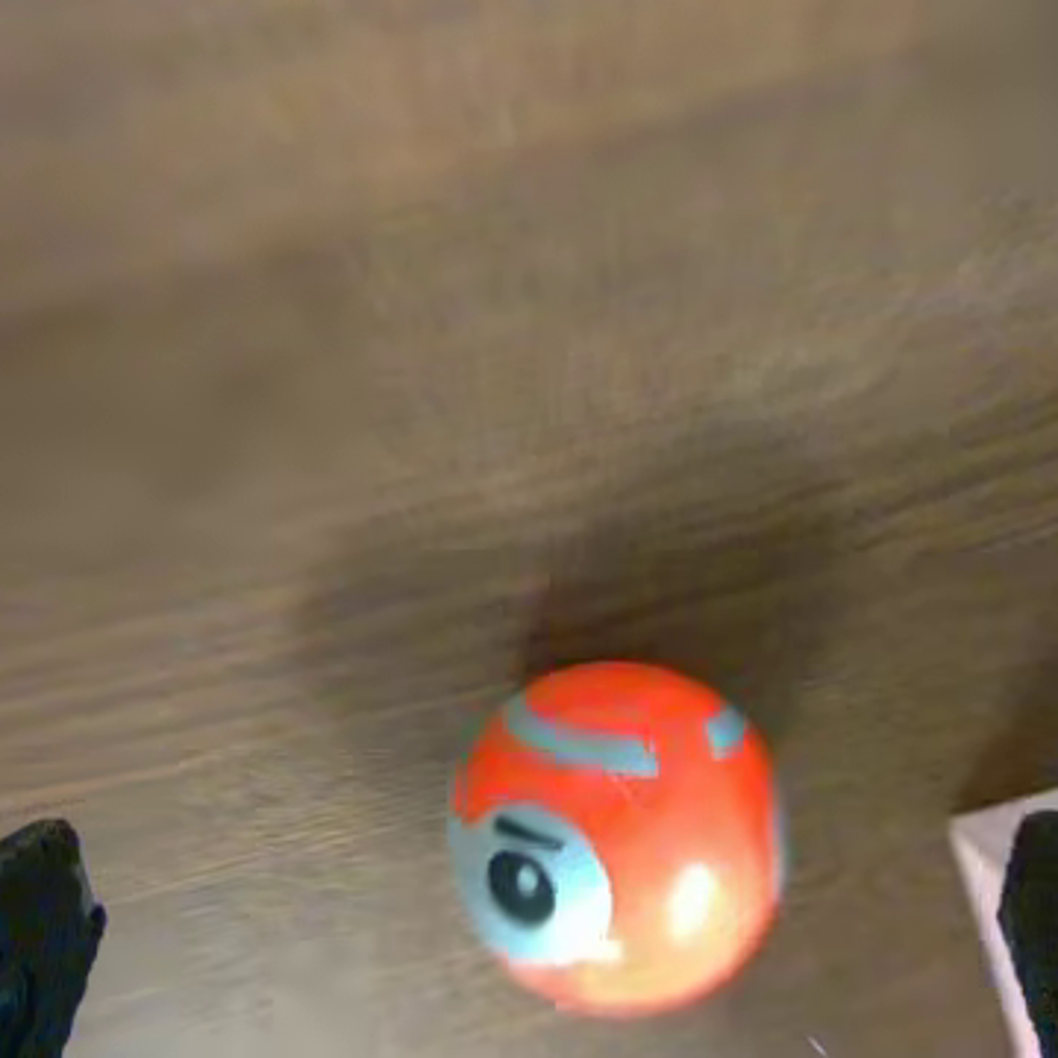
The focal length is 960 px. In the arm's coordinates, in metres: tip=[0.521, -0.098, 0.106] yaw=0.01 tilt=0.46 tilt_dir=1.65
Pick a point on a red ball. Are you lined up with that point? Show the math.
Red ball: at (618, 812)
Going straight down, the gripper lands at: (568, 729)
Offset right in the image: about 0.009 m
Offset up in the image: about -0.013 m
Image right, in the arm's axes = (cos(yaw), sin(yaw)) = (cos(0.01), sin(0.01)) = (1.000, 0.010)
Image up, in the arm's axes = (-sin(yaw), cos(yaw)) = (-0.010, 1.000)
Move = offset right * image right + offset up * image up = 0.009 * (1.000, 0.010) + (-0.013) * (-0.010, 1.000) = (0.009, -0.013) m
Goal = tip + move = (0.521, -0.098) + (0.009, -0.013) = (0.530, -0.111) m
Length of the move = sqrt(0.009^2 + (-0.013)^2) = 0.016 m
Lined up (within 0.02 m)? 0.016 < 0.02, so yes
